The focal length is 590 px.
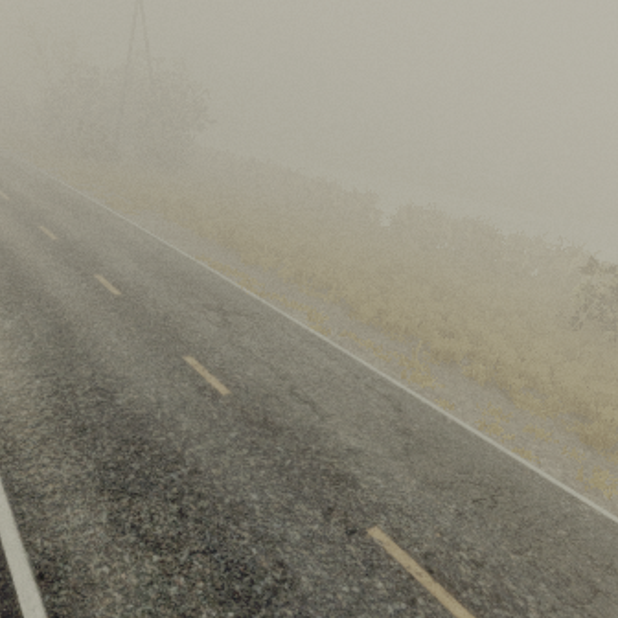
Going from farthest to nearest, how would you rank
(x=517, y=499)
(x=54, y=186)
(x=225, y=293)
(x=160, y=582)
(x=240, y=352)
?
(x=54, y=186), (x=225, y=293), (x=240, y=352), (x=517, y=499), (x=160, y=582)

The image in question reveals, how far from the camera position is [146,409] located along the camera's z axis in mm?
8624

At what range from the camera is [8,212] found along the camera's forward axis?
18848 mm

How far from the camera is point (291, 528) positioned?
6.72m

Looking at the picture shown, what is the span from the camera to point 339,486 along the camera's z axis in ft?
25.2

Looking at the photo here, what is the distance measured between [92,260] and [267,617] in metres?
12.0

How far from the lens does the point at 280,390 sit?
10019 mm

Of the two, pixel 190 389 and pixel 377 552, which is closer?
pixel 377 552

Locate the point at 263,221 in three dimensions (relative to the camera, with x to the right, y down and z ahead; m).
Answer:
(-1.98, -3.73, 24.85)

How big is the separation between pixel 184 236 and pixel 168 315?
30.8 ft

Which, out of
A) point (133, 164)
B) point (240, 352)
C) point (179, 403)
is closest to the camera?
point (179, 403)

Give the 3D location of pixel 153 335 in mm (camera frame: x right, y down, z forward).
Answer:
(-3038, 508, 11257)

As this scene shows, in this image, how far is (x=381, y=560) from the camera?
652cm

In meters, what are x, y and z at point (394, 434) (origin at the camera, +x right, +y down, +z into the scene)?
(1.31, 1.97, 9.35)

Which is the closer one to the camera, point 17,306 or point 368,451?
point 368,451

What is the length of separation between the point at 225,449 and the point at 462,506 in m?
3.20

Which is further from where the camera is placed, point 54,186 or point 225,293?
point 54,186

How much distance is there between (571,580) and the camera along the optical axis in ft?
22.5

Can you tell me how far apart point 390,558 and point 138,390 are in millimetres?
4610

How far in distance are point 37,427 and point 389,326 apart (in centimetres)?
929

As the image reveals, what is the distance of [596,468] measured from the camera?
10.0m
